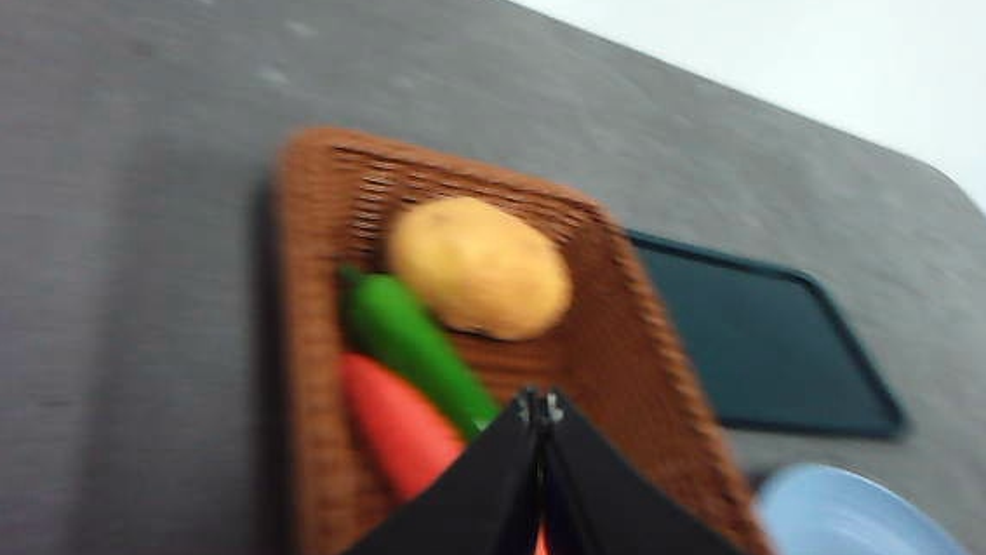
Please report the left/right offset of the yellow-orange potato from the gripper.
[A] left: 2.8 cm [B] right: 2.8 cm
Answer: A
Estimate the left/right move needed to align the gripper with the brown wicker basket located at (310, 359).
[A] left: 8.1 cm [B] right: 8.1 cm
Answer: A
From the tips of the fingers, how far forward along the approach axis is the carrot?
[A] 15.5 cm [B] 22.0 cm
Answer: A
remaining TCP advance to the green pepper?
[A] 11.6 cm [B] 6.9 cm [C] 19.4 cm [D] 4.2 cm
Answer: C
How far forward, along the gripper's axis, is the brown wicker basket from the tips of the jaws?
[A] 13.2 cm [B] 8.7 cm
Answer: A
Does the green pepper lie left or right of the jaws?
[A] left [B] right
Answer: A
